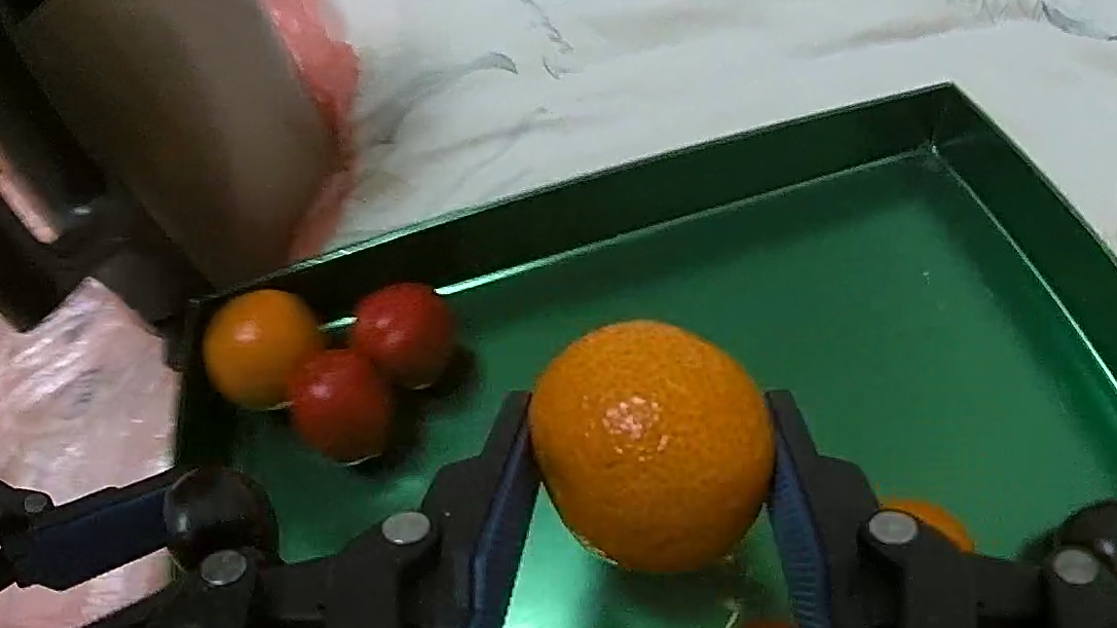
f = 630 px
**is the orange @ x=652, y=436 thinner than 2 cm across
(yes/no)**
no

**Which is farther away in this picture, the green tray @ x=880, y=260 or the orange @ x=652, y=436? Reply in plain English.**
Measured from the camera, the farther of the green tray @ x=880, y=260 and the orange @ x=652, y=436 is the green tray.

